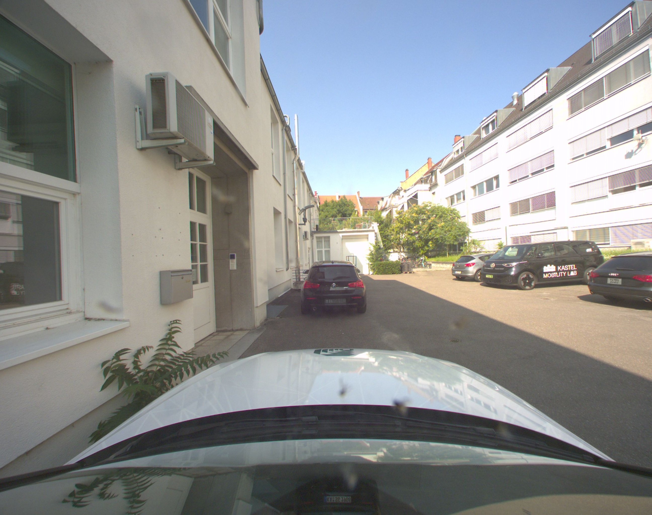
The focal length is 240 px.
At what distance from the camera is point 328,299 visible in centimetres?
612

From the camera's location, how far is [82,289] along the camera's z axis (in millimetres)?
2063

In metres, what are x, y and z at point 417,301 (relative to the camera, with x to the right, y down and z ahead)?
(2.83, 1.47, 7.90)

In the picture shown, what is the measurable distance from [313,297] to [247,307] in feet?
5.20

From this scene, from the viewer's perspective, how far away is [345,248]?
22.8m

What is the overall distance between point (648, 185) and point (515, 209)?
7.70 meters

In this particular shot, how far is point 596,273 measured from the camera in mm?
6847

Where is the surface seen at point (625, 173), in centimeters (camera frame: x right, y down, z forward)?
(1765, -485, 1460)

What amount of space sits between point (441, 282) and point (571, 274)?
16.6ft

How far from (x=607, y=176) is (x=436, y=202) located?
67.5ft

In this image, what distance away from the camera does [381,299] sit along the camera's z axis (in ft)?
27.6

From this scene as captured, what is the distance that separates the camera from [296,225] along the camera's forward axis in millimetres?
13653

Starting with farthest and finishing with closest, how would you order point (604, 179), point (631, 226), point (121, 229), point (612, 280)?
point (604, 179) > point (631, 226) > point (612, 280) > point (121, 229)

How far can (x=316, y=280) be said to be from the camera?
6134 mm

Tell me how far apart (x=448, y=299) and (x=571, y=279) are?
6121 millimetres

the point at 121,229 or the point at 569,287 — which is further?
the point at 569,287

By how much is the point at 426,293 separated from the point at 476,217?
23.1 meters

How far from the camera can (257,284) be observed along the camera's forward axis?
17.6 ft

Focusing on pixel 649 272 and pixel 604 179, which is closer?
pixel 649 272

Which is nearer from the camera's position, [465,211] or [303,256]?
[303,256]

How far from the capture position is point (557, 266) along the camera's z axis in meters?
9.95

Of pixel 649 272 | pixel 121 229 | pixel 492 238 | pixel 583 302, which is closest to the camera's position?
pixel 121 229

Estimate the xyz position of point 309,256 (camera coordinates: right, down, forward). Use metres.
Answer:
(-1.88, 0.04, 21.56)
